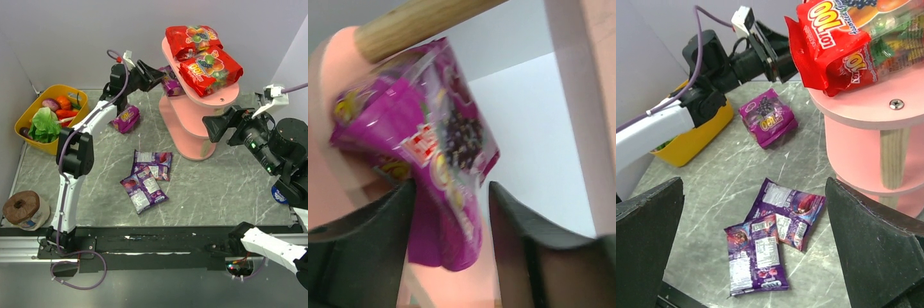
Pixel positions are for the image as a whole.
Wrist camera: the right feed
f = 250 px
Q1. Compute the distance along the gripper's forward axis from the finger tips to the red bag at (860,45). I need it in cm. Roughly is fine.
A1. Estimated 15 cm.

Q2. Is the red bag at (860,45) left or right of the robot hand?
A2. For the red bag at (860,45), it's right.

